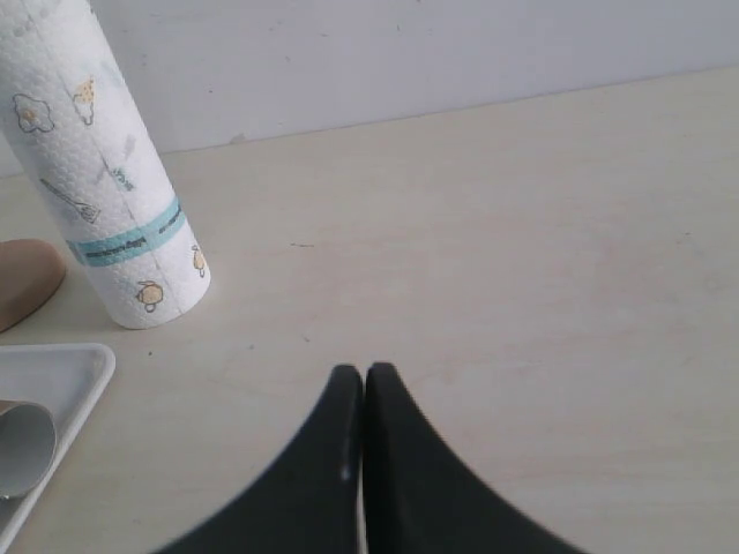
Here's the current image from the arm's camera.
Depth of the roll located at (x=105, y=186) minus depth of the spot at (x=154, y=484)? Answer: around 0.050 metres
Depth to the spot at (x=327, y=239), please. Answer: around 0.489 metres
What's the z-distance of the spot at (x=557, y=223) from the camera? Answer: around 0.449 metres
